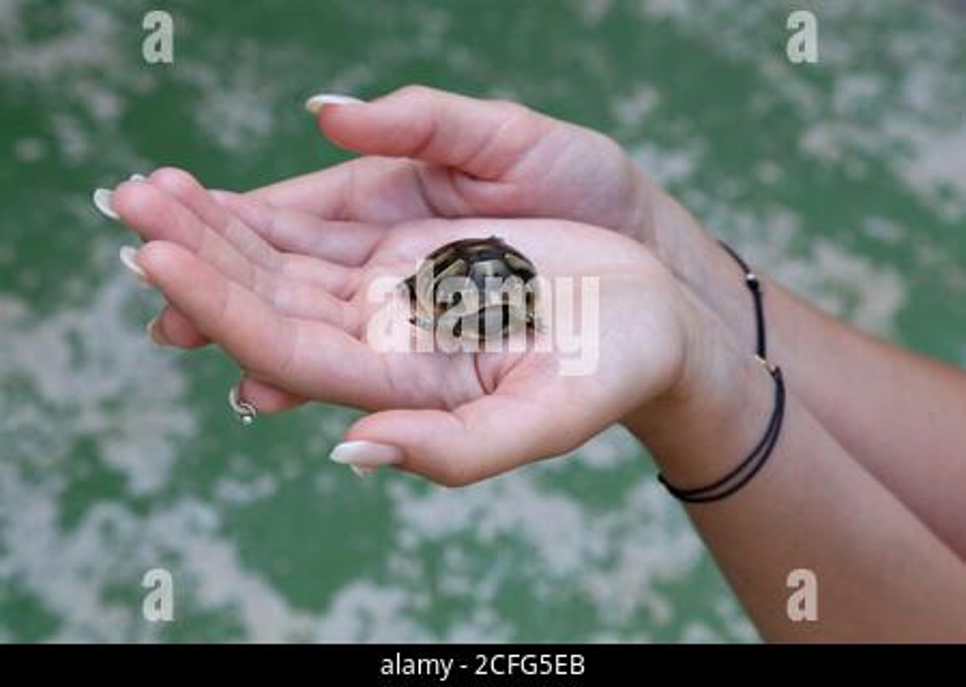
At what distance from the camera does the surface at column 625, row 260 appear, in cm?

53.0 centimetres or so.

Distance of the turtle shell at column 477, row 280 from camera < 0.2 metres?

No.

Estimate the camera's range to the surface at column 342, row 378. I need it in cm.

Approximately 48.5 centimetres.

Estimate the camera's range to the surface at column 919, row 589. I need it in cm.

The surface at column 919, row 589 sits about 52.1 centimetres away.

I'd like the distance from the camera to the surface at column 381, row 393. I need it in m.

About 0.492 metres from the camera.

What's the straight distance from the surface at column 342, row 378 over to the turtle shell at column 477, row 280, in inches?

They're about 2.1 inches apart.

